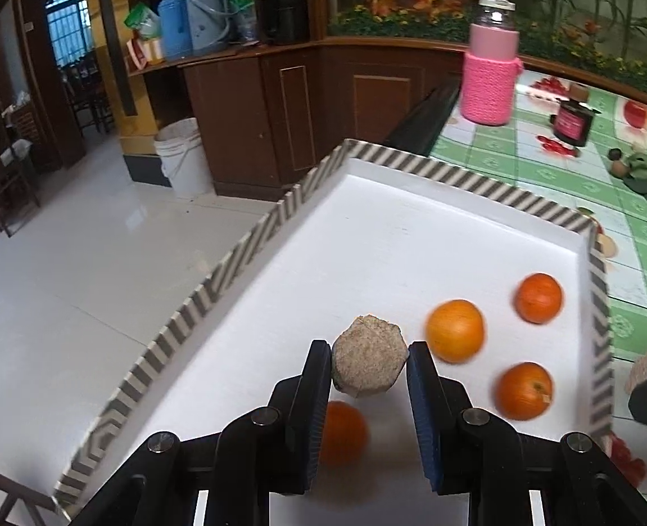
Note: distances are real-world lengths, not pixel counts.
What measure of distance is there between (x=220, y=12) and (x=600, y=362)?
153.0 centimetres

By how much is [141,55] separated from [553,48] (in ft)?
6.061

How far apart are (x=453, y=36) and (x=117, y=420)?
4.538 ft

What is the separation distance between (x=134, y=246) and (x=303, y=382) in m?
1.739

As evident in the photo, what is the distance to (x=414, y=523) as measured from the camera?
0.122m

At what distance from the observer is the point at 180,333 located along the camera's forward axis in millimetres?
171

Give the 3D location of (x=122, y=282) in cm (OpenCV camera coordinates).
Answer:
(-90.8, 8.2, 137.3)

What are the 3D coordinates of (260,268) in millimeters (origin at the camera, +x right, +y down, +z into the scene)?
(-42, 4, 228)

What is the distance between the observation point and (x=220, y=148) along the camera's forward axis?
5.041ft

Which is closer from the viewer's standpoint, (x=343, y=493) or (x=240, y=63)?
(x=343, y=493)

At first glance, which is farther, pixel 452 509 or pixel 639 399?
pixel 452 509

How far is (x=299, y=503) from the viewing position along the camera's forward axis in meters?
0.134

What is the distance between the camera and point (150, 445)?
0.220 ft

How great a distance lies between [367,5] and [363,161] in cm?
121.1

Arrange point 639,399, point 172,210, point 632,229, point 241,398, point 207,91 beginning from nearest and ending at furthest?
point 639,399, point 241,398, point 632,229, point 207,91, point 172,210

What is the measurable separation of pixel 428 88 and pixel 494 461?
134.6 centimetres

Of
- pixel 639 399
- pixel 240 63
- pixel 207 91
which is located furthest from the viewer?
pixel 207 91

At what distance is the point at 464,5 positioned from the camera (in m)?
0.922

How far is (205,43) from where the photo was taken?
1.167 metres

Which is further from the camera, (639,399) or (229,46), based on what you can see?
(229,46)

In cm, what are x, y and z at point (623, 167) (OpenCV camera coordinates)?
(37.7, -12.7, 30.8)

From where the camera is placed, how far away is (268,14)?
1122mm

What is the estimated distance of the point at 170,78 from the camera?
158.4cm
